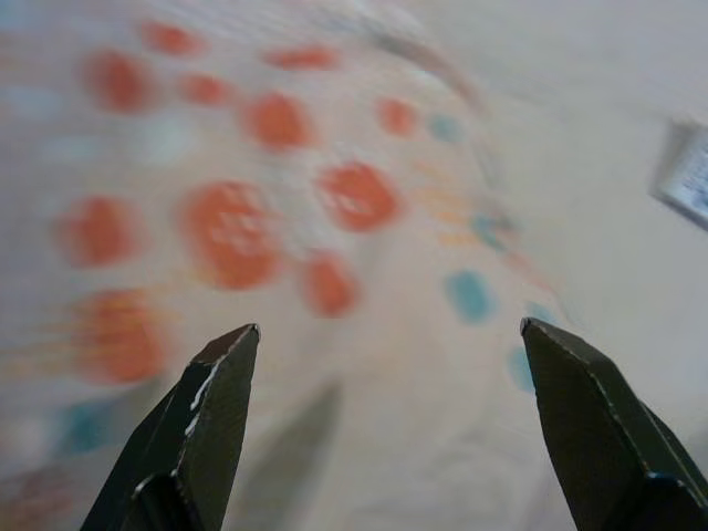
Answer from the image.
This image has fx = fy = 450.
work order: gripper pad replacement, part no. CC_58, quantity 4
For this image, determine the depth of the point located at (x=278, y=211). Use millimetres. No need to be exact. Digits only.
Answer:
192
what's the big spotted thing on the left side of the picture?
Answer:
looks like a plastic bag or wrapper
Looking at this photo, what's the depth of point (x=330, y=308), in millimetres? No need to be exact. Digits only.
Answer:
185
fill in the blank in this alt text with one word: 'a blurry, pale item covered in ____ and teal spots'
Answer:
orange
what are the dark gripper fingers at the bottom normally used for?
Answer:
they're used to grab and hold objects.
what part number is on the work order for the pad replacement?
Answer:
CC_58
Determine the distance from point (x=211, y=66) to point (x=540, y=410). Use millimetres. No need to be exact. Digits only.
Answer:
200
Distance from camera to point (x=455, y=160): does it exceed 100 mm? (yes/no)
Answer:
yes
